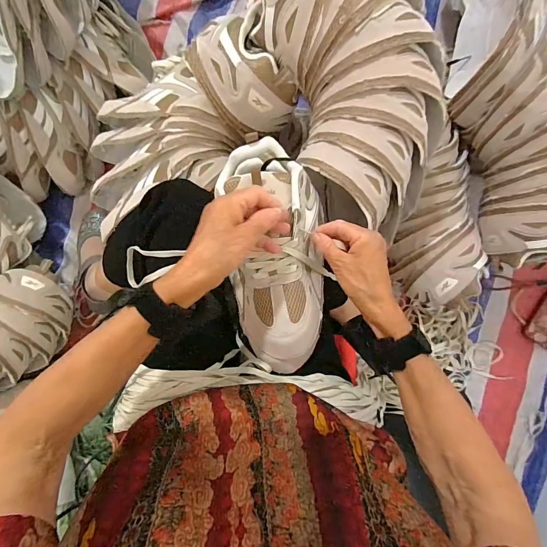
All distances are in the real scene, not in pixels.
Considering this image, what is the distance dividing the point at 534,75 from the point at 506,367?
55.2 centimetres

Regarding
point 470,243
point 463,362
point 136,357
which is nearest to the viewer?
point 136,357

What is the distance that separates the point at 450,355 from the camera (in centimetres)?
70.6

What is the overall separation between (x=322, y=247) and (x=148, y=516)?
0.285 metres

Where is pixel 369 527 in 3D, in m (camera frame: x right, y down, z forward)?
(0.063, 0.170, 0.222)

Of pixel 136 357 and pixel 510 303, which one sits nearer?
pixel 136 357

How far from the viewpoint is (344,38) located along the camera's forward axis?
374 millimetres

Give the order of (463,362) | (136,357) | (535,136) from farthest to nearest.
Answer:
(463,362) → (535,136) → (136,357)

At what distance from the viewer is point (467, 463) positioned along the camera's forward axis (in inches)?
11.95

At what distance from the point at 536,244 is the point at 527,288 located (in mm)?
290

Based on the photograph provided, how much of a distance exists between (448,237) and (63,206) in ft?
2.531

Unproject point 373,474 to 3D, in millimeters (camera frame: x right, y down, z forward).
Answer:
(82, 167, 275)

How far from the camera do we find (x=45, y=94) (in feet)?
1.897

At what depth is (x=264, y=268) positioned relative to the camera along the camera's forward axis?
382mm

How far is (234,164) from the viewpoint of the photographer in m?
0.420

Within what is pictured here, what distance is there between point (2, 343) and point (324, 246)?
558 millimetres

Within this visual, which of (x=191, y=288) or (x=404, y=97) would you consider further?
(x=404, y=97)

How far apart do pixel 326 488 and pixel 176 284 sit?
7.73 inches

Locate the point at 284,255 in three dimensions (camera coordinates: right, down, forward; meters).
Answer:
(0.011, -0.021, 0.378)

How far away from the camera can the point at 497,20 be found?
55.9 centimetres

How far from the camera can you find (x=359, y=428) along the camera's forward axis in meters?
0.373

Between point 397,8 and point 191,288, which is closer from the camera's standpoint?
point 191,288

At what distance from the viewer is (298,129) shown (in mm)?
564
